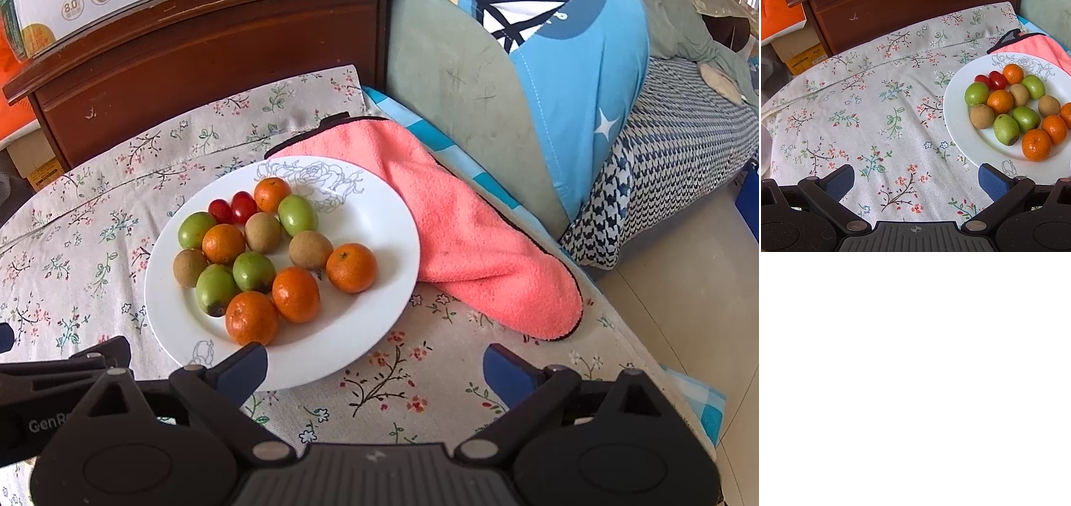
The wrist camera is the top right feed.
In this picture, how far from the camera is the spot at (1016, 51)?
27 cm.
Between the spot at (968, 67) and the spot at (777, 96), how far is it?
34 cm.
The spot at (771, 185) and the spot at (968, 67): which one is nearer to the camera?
The spot at (771, 185).
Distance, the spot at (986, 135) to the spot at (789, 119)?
30 cm.
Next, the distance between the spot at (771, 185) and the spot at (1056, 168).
24 cm.
